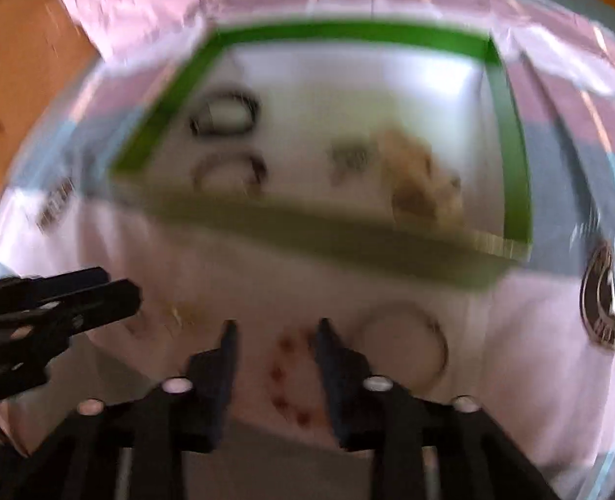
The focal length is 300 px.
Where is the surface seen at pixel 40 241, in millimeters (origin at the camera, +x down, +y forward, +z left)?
(-13, 285, 356)

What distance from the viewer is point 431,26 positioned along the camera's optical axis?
0.622 ft

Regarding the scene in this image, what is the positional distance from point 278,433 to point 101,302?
130mm

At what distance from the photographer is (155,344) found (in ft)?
0.660

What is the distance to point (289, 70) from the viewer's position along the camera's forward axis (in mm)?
287

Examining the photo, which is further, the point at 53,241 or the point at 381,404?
the point at 53,241

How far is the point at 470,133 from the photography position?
22.0cm

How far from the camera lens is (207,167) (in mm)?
259

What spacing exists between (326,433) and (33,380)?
0.157 meters

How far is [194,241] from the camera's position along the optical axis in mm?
230

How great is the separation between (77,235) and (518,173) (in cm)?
39.8

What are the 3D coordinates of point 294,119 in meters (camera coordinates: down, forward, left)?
(-0.121, 0.261, 0.010)

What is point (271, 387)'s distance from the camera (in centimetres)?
17.6

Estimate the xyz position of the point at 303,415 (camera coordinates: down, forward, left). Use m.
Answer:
(0.102, 0.166, 0.001)

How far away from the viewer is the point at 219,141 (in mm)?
270

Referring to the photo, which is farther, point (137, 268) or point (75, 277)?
point (137, 268)

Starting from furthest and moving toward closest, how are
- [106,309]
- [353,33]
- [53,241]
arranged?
[53,241], [353,33], [106,309]

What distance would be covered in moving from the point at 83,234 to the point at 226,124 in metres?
0.199

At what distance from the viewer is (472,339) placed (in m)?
0.164

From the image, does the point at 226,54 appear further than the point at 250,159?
Yes

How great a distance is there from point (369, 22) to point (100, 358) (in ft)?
1.247

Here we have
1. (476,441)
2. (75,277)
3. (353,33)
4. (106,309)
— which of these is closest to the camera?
(476,441)

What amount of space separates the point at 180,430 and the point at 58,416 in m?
0.278
